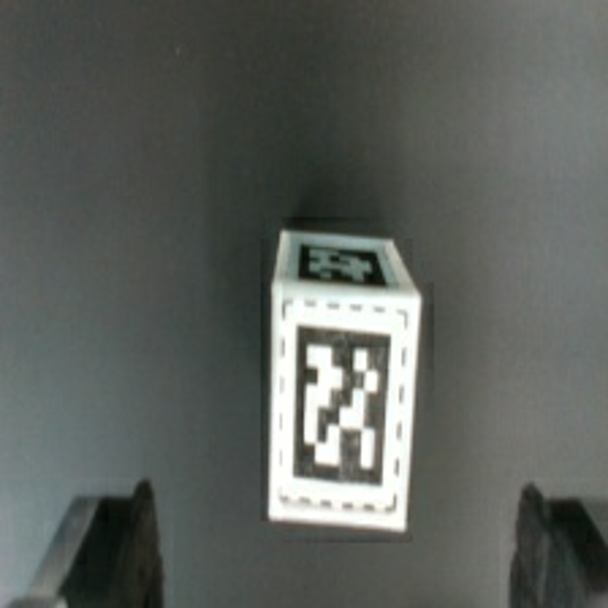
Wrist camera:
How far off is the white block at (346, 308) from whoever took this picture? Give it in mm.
The white block at (346, 308) has a depth from the camera of 88 mm.
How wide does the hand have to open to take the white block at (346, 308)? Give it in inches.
The span of the white block at (346, 308) from edge to edge is 1.2 in.
